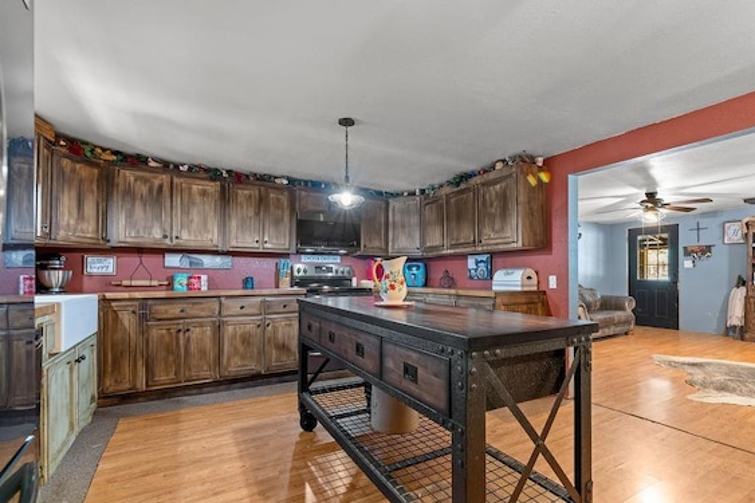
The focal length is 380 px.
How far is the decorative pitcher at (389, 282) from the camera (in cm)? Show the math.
Opposite edges: (393, 258), (393, 303)
Actual size ≈ 25.5 cm
Size in the image = 303 - 258 = 45 px
Depth = focal length × actual size / size in the image = 380 × 25.5 / 45 = 215.3 cm
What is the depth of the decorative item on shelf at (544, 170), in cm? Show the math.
Opposite edges: (536, 157), (548, 183)
Actual size ≈ 27.2 cm
Size in the image = √((548 - 536)² + (183 - 157)²) = 29 px
Depth = focal length × actual size / size in the image = 380 × 27.2 / 29 = 356.4 cm
